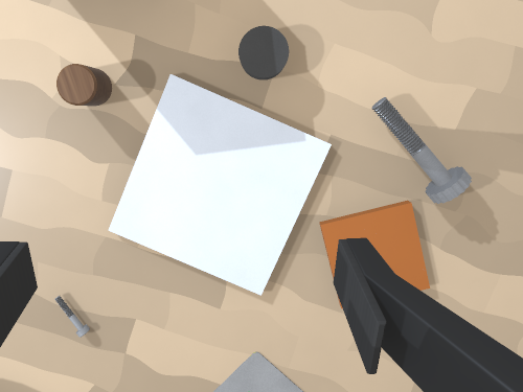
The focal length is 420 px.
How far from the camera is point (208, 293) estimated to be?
26.3 cm

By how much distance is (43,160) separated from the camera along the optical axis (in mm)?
245

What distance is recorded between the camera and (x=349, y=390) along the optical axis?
0.909ft

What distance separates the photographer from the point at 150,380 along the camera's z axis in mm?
275

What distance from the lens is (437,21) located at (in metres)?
0.231

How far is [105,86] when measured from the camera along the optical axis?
0.226 meters

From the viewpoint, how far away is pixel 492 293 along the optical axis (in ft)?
0.867

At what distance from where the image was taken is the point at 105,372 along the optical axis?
0.898 ft

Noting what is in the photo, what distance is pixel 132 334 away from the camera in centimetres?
26.8

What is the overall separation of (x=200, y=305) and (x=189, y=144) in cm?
10.1

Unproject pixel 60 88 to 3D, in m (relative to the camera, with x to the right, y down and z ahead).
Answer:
(-0.106, -0.057, 0.212)

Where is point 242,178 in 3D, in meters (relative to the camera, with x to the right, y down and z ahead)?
(-0.012, -0.011, 0.242)

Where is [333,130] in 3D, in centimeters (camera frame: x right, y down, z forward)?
(4.2, -3.9, 24.3)
